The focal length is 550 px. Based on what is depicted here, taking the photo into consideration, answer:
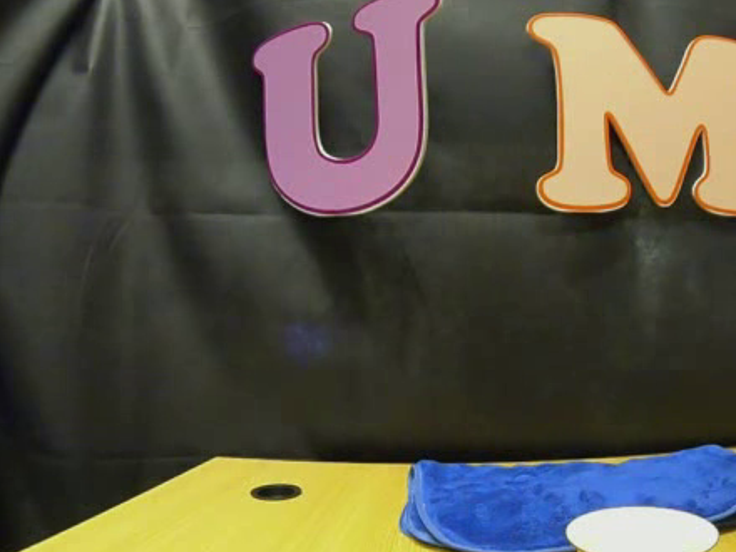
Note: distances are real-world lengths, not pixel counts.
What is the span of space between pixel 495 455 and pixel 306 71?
1.877ft

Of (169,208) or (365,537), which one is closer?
(365,537)

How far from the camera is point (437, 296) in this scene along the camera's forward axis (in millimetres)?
601

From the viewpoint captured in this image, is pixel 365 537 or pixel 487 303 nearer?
pixel 365 537

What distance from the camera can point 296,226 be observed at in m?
0.644

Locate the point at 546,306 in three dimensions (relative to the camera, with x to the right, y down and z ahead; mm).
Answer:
(196, 37, 576)

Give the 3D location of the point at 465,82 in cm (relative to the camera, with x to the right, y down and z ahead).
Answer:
(10.2, -26.2, 59.9)

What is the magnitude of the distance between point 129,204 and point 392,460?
498mm

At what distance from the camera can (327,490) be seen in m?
0.508

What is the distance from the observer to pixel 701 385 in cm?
53.6

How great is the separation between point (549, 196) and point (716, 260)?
21.7cm

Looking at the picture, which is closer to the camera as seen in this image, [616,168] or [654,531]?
[654,531]

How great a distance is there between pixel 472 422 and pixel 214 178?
1.521 ft

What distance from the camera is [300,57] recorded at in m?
0.622

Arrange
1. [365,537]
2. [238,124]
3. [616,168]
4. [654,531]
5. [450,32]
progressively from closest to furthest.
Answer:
[654,531] → [365,537] → [616,168] → [450,32] → [238,124]

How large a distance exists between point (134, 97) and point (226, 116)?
0.153 meters

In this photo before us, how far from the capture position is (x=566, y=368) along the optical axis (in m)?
0.572

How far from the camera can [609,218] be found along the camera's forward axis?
56.0cm

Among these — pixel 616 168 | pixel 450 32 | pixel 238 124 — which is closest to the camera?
pixel 616 168

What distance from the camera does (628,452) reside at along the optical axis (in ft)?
1.832

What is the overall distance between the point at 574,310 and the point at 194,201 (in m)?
0.486

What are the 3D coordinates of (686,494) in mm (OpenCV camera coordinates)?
(243, 194, 338)

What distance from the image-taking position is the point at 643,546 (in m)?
0.212
